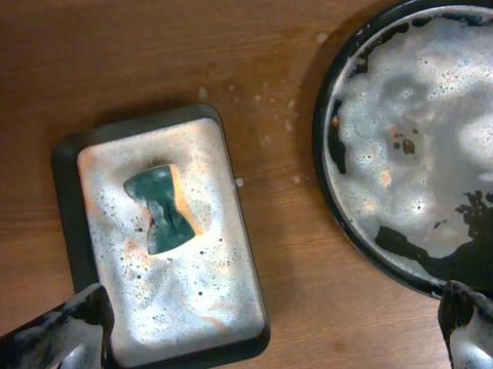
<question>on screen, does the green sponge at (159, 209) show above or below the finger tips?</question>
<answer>above</answer>
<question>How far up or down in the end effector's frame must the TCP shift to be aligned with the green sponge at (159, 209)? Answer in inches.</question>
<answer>down by 4.1 inches</answer>
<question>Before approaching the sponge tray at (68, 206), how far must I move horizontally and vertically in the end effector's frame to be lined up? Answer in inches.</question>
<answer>left by 9.1 inches; down by 4.3 inches</answer>
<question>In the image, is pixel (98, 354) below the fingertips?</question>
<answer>yes</answer>
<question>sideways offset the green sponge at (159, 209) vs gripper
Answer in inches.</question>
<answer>left by 4.9 inches</answer>
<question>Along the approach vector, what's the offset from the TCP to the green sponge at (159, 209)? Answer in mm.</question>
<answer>about 230 millimetres</answer>
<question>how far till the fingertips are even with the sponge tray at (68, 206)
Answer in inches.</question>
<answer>about 9.7 inches</answer>
